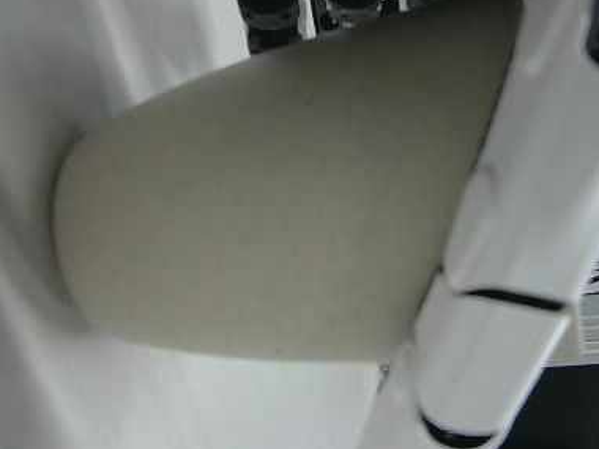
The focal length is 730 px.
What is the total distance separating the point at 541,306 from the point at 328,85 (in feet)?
0.160

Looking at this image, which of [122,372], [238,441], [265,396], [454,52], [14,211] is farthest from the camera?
[265,396]

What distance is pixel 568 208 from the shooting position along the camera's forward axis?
80 millimetres

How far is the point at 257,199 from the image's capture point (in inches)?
4.64

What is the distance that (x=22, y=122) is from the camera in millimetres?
159

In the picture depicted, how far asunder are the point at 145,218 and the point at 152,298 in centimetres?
1.6

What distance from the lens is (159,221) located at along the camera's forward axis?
5.11 inches

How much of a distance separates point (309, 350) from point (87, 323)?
2.88 inches

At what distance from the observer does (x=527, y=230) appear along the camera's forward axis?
0.271ft

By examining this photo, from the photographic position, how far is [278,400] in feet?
1.156

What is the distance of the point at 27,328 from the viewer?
0.156 m

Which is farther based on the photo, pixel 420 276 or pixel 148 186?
pixel 148 186

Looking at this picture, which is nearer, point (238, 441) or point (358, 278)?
point (358, 278)

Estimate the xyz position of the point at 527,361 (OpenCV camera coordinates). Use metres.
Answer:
(0.029, 0.017, 0.092)

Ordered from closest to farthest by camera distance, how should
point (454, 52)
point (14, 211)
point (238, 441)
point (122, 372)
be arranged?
point (454, 52)
point (14, 211)
point (122, 372)
point (238, 441)

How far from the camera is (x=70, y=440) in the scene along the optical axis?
0.170 meters

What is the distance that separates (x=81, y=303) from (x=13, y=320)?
0.013m

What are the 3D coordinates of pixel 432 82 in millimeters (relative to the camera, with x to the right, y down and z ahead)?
(20, -21, 106)

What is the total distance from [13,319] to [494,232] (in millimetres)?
106

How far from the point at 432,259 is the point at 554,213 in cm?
3.0

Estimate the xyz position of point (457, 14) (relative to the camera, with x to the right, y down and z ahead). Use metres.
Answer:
(0.025, -0.033, 0.110)

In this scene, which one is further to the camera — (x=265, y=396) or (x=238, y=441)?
(x=265, y=396)

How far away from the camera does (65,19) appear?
0.587 ft
